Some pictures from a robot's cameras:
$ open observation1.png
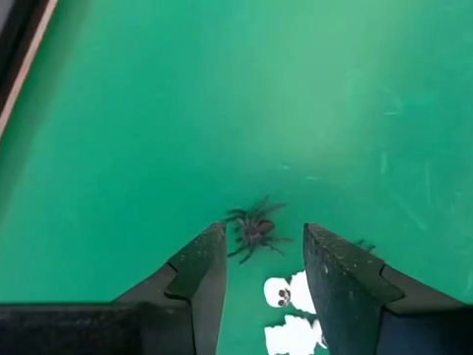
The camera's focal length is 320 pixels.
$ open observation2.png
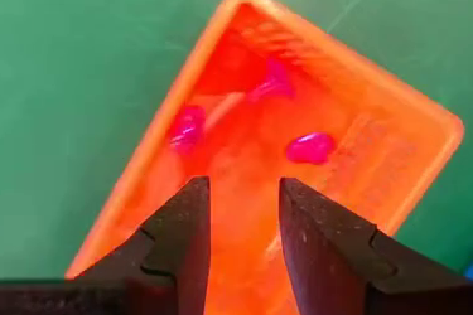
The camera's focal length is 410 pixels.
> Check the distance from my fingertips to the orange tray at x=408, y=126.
10.8 cm
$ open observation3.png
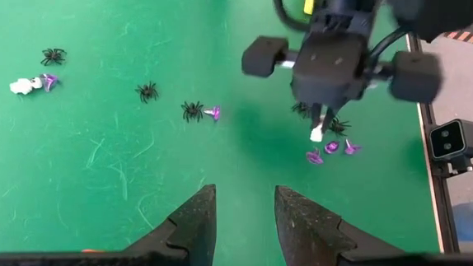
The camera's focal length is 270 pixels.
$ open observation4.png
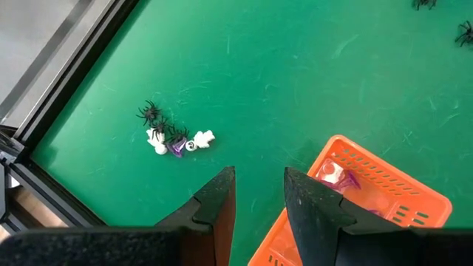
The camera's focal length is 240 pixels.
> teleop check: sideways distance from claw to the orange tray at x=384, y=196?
14.5 cm right
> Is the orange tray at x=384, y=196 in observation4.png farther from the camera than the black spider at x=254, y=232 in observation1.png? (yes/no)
Yes
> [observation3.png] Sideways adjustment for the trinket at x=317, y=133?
11.0 cm right
